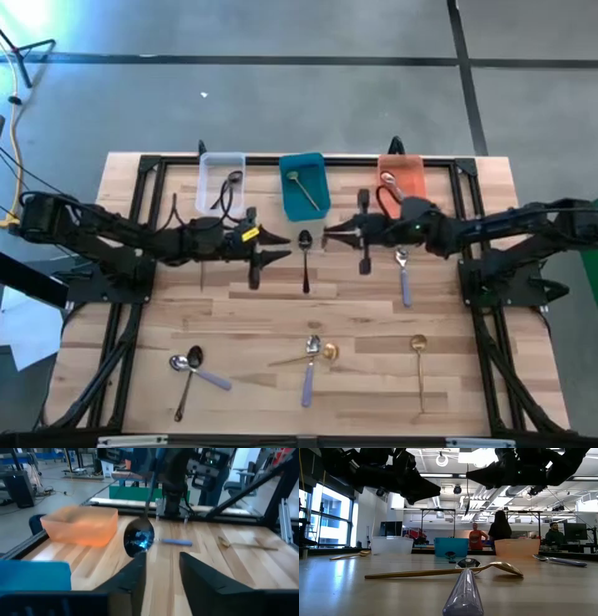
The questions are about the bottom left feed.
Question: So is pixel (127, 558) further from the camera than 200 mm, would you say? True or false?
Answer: true

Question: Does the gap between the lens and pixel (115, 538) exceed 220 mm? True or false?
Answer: true

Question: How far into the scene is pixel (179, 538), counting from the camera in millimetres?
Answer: 474 mm

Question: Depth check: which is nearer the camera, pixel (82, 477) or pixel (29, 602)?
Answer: pixel (29, 602)

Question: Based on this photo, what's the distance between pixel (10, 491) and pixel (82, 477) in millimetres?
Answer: 2434 mm

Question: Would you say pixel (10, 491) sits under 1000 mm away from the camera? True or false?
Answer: false

